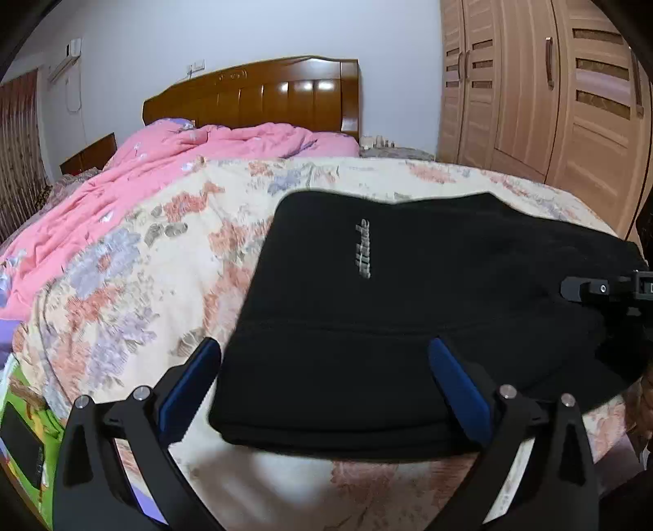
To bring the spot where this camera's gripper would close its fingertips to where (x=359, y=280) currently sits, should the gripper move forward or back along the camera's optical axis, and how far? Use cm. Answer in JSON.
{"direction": "forward", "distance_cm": 3.0}

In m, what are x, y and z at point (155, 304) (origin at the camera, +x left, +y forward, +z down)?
(0.155, 0.190, 0.033)

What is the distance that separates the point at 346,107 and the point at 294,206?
64.68 inches

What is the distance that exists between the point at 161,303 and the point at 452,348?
22.6 centimetres

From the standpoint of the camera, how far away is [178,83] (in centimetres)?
137.8

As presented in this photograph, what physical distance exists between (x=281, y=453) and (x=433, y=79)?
208.1cm

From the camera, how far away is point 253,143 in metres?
0.997

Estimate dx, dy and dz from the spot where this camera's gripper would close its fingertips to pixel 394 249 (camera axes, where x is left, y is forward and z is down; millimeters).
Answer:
(-53, 55, -49)

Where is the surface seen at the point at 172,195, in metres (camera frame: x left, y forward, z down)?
(0.286, 0.392, -0.135)

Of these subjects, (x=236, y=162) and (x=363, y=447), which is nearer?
(x=363, y=447)

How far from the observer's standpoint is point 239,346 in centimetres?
11.4

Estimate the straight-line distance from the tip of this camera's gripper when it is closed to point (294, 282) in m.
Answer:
0.039

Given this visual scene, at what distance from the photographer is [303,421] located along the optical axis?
9.3 cm

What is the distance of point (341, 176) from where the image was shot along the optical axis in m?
0.418

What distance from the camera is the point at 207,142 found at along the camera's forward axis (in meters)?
1.121

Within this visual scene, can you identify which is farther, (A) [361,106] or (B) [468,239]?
(A) [361,106]

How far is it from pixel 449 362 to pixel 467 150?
60.40 inches

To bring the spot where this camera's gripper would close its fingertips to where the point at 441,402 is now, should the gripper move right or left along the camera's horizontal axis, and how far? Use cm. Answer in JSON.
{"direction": "right", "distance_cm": 5.3}

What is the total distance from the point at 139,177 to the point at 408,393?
41.42 inches

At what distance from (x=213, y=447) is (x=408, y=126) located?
2020 mm

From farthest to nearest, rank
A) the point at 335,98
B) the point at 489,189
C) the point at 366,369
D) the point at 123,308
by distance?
the point at 335,98, the point at 489,189, the point at 123,308, the point at 366,369

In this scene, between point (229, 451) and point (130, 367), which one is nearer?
point (229, 451)

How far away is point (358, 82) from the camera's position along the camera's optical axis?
55.72 inches

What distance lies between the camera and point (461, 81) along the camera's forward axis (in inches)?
40.97

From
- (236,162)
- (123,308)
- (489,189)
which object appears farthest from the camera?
(236,162)

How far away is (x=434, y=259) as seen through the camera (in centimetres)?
17.8

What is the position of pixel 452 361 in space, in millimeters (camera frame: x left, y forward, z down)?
(-49, 85, 36)
